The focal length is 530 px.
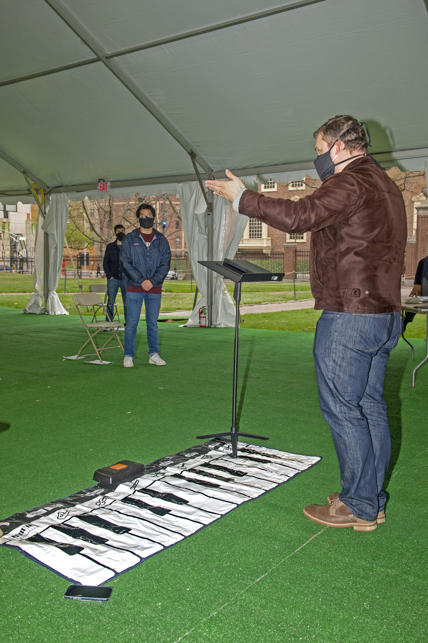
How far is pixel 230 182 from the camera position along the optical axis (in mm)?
2402

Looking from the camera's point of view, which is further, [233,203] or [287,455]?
[287,455]

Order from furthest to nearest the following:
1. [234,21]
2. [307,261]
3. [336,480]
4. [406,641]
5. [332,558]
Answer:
[307,261] > [234,21] > [336,480] > [332,558] > [406,641]

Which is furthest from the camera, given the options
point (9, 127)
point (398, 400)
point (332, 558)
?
point (9, 127)

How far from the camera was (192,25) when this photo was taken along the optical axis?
653 centimetres

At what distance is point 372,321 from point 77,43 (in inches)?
271

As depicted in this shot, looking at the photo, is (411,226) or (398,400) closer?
(398,400)

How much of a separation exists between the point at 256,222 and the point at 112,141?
3004cm

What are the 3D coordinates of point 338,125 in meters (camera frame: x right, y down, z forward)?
(0.55, -0.86, 2.30)

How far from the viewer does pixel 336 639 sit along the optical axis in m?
1.72

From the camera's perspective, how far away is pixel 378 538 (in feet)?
7.82

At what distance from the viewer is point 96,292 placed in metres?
8.62

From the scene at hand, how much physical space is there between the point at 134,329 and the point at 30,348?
2242 millimetres

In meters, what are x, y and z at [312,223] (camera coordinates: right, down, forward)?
(0.40, -0.39, 2.12)

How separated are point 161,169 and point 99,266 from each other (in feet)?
84.9

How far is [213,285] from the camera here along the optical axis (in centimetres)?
1045

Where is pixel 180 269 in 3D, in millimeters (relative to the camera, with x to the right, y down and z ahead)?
(-1963, -3046, 30719)

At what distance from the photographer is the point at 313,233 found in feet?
7.72

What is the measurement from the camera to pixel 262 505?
8.95 feet

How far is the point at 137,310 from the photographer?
661 cm

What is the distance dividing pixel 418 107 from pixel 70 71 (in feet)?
16.7

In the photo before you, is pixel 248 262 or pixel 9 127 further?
pixel 9 127

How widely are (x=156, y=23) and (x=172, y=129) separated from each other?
2.27 metres
